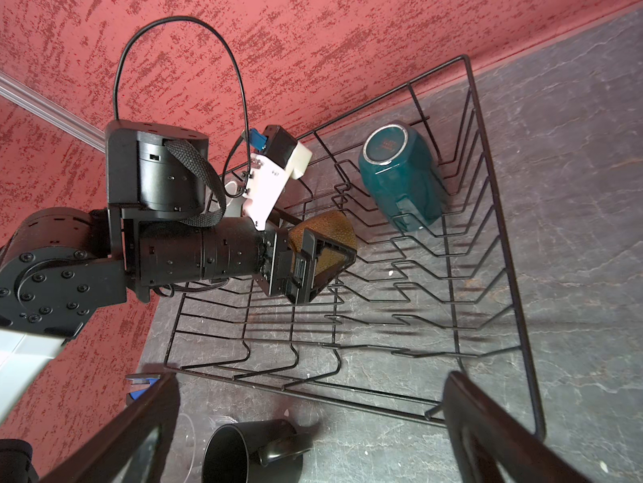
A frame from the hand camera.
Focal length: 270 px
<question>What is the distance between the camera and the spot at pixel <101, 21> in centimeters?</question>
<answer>41.7</answer>
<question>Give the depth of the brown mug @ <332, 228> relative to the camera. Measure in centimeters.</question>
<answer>27.8</answer>
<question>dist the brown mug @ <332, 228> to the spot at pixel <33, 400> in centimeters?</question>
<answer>77.2</answer>
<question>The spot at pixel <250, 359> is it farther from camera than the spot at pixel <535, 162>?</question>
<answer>Yes.</answer>
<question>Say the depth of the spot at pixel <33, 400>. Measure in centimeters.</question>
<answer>55.9</answer>
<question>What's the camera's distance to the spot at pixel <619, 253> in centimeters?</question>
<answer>26.4</answer>
